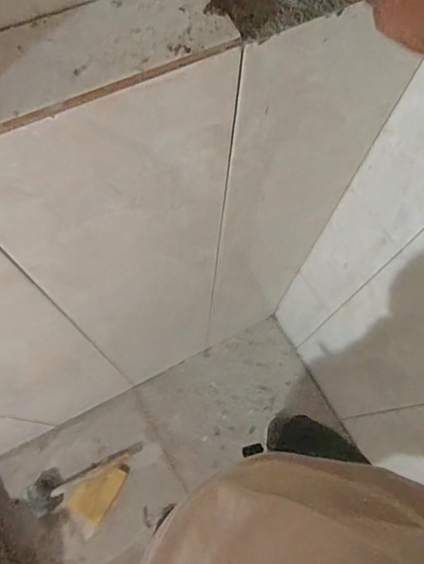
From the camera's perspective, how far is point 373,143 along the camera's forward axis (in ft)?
2.095

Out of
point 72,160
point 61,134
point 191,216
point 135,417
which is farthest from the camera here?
point 135,417

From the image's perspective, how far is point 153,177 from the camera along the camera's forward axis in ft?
1.460

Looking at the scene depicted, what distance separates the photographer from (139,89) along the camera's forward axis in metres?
0.332

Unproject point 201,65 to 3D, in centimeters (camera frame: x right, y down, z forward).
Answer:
(-0.8, -16.6, 34.3)

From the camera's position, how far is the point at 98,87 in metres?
0.316

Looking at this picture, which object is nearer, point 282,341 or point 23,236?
point 23,236

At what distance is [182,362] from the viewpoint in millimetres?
1343

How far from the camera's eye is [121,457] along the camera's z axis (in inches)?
49.54

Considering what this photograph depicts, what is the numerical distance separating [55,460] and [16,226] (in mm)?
1034

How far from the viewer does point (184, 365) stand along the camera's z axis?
1.342m

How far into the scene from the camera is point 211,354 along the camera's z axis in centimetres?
135.8

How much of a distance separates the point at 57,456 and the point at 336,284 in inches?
34.79

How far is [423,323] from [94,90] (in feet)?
2.176

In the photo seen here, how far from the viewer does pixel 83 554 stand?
119.8 cm

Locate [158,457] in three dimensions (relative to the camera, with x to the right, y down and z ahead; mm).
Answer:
(-147, 482, 1264)

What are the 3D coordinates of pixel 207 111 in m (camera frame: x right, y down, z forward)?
(-0.004, -0.150, 0.394)

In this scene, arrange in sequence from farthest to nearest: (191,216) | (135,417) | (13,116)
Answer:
(135,417) → (191,216) → (13,116)

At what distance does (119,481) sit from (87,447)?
12.6 cm

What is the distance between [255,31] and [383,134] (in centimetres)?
33.1

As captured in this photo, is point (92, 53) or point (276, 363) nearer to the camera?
point (92, 53)

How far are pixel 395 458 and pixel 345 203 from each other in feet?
2.144

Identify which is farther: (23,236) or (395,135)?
(395,135)
